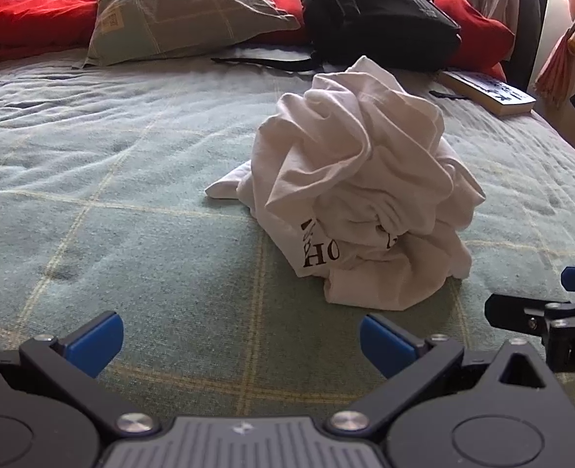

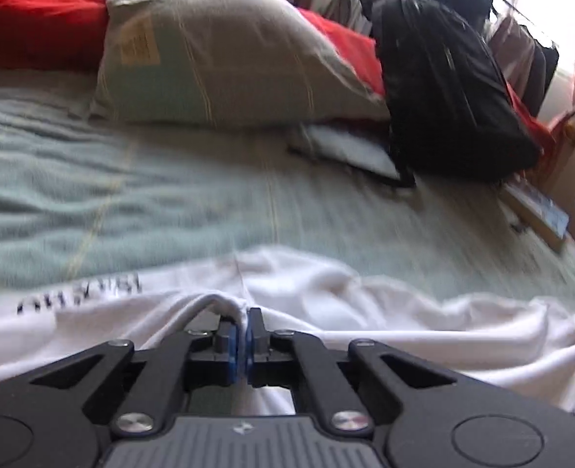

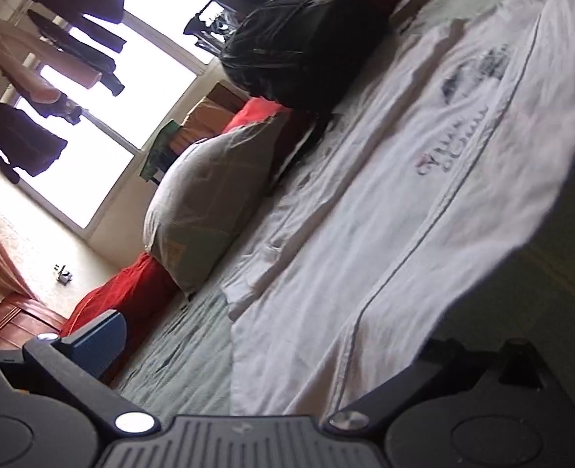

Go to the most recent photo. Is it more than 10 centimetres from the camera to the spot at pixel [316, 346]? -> Yes.
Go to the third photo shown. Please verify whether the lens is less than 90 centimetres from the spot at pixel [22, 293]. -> No.
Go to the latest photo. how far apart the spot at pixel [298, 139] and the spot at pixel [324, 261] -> Approx. 58.2 centimetres.
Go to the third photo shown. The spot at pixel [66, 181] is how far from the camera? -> Approx. 245.0 centimetres.
